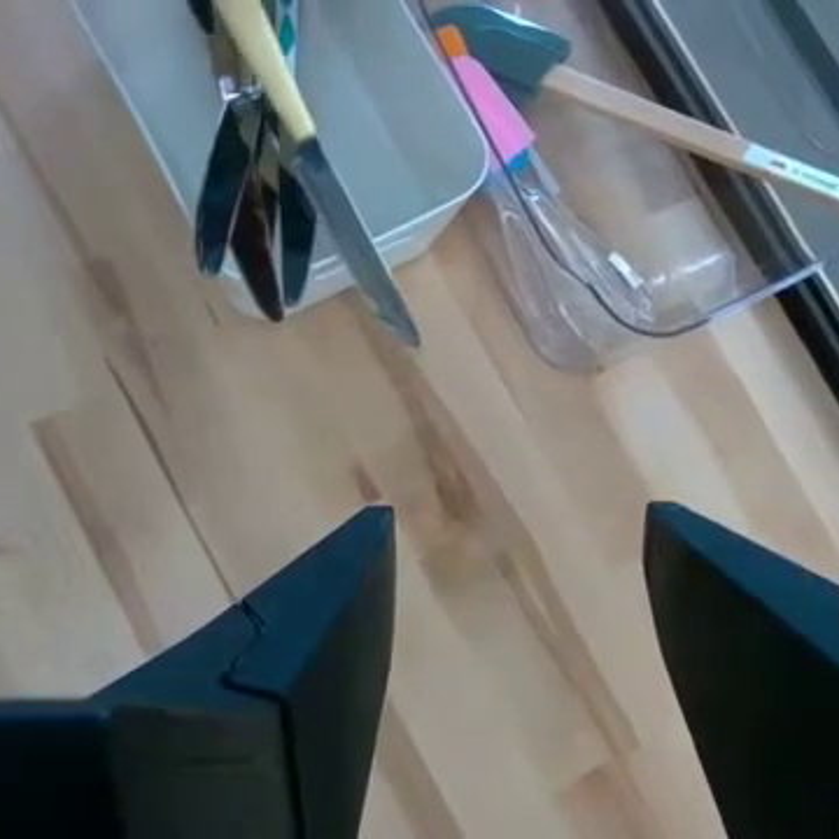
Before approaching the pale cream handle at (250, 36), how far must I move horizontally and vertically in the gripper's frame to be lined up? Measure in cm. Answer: left: 10.8 cm and up: 9.6 cm
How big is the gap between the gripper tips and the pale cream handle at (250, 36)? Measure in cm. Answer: 32.0 cm
